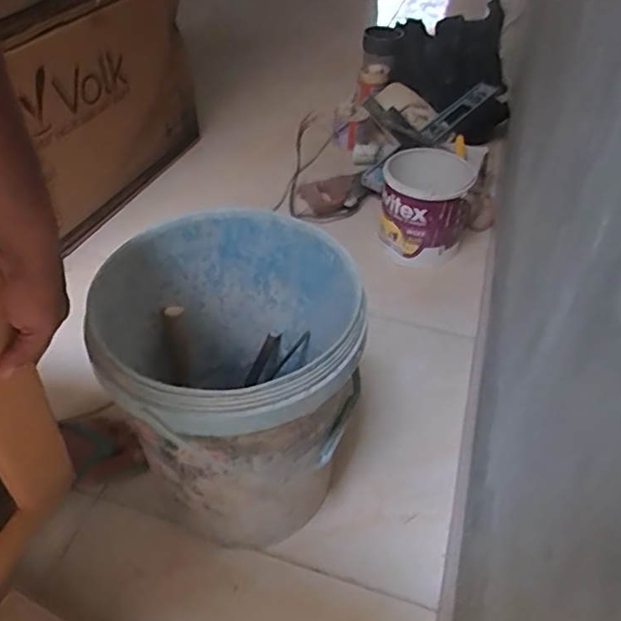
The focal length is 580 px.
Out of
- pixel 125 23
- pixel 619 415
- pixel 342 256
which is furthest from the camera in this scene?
pixel 125 23

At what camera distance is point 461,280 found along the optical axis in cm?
118.1

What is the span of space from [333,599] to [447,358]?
0.46m

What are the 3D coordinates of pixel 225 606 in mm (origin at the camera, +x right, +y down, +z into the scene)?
(-109, 377, 758)

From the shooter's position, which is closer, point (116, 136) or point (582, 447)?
point (582, 447)

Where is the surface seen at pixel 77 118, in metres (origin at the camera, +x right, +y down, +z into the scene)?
(-0.475, -0.392, 1.161)

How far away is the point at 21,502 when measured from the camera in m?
0.64

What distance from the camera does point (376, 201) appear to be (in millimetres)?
1423

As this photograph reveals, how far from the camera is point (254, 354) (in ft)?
3.00

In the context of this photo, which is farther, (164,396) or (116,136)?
(116,136)

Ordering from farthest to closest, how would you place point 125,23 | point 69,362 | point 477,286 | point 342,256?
point 125,23, point 477,286, point 69,362, point 342,256

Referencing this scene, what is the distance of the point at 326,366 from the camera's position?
58.7 centimetres

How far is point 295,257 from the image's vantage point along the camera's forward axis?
78.2cm

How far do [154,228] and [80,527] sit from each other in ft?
1.43

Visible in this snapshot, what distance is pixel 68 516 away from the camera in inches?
32.58

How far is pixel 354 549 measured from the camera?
0.83 meters

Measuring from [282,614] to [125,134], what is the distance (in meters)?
1.21

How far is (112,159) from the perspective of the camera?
4.948ft

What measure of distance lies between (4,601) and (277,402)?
39.1 centimetres

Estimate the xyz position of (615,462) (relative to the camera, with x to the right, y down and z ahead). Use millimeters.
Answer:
(148, 73, 293)

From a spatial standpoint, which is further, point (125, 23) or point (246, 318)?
point (125, 23)

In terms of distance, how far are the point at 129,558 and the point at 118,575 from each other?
0.083 ft

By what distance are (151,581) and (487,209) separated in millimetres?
1047
